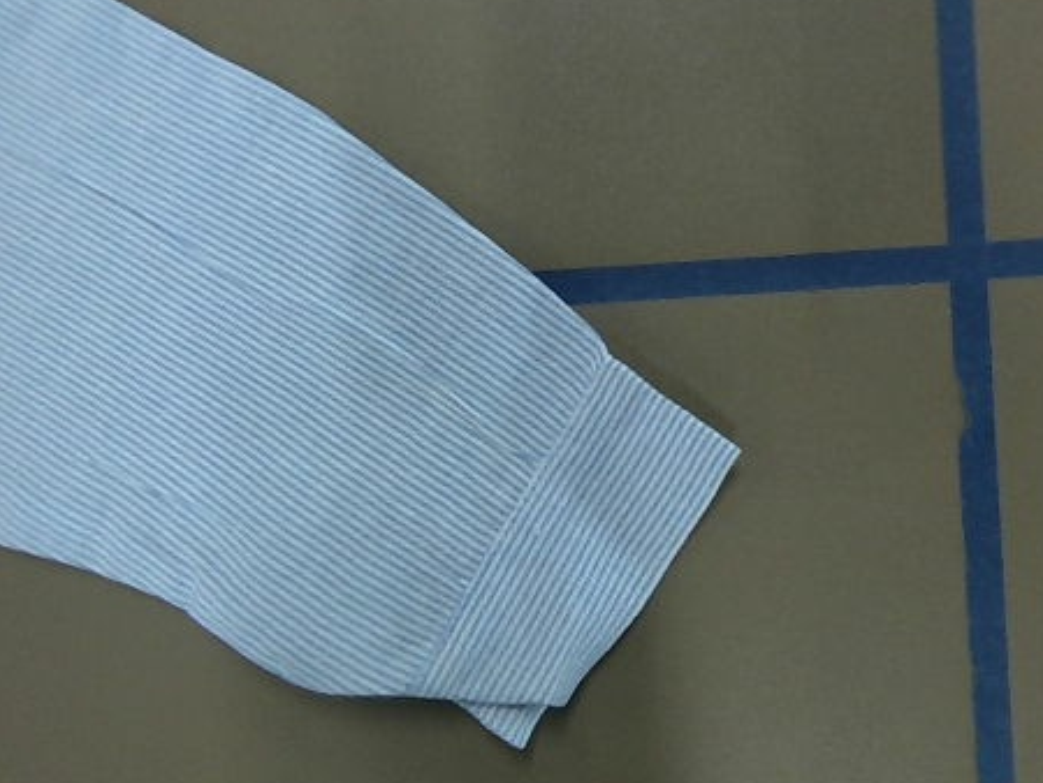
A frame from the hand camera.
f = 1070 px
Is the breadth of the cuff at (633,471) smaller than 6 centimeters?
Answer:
yep
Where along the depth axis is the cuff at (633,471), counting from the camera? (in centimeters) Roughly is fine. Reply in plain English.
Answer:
Along the camera's viewing axis, the cuff at (633,471) is 28 centimeters out.
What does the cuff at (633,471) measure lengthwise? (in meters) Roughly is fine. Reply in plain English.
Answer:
Lengthwise, the cuff at (633,471) comes in at around 0.09 meters.
